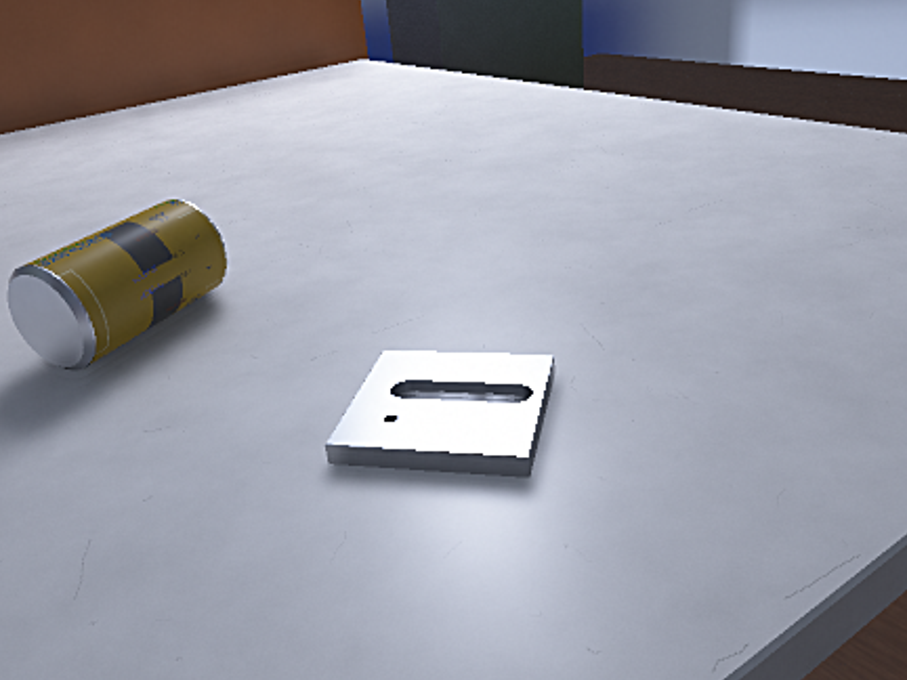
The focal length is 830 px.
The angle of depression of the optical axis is 27 degrees.
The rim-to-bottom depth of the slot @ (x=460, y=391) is 0.6 cm.
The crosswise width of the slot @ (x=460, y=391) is 1.8 cm.
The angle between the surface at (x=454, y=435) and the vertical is 90 degrees.
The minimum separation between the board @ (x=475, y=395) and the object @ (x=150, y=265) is 15.1 cm.
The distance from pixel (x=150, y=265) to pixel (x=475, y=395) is 21.9 cm.
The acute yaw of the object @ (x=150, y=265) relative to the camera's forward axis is 29 degrees.
